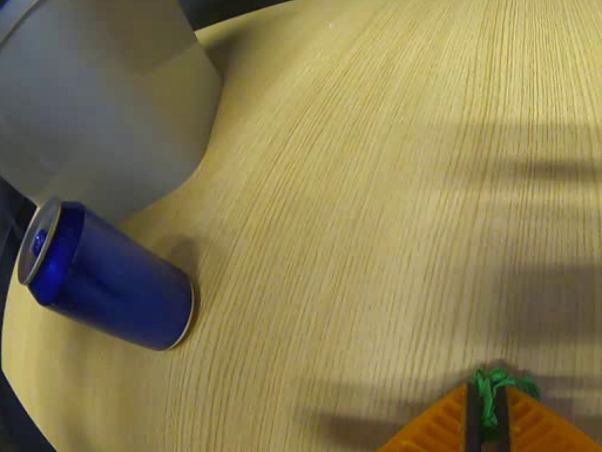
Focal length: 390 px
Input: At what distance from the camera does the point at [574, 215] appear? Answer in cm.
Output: The depth is 14.4 centimetres.
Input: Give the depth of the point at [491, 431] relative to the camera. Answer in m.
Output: Maybe 0.100 metres.
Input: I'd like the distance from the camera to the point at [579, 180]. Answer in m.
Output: Estimated at 0.150 metres.
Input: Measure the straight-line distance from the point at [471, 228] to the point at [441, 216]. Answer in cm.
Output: I get 1.7 centimetres.
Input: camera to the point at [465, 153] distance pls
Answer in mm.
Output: Somewhere near 191 millimetres.
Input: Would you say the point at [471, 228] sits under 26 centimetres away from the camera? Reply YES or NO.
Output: YES
